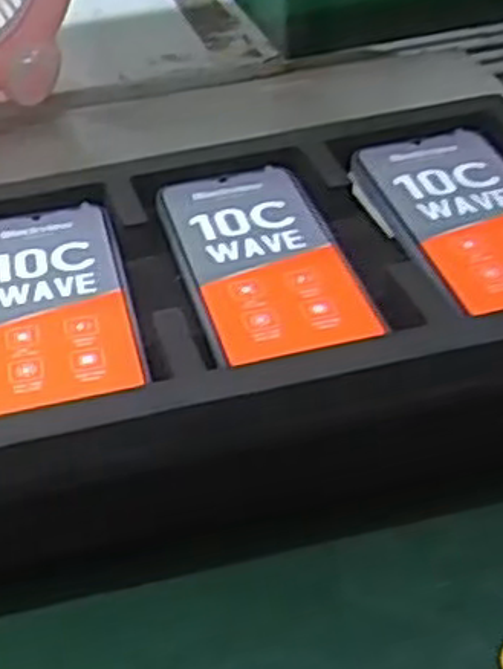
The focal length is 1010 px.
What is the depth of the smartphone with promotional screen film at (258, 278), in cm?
51.3
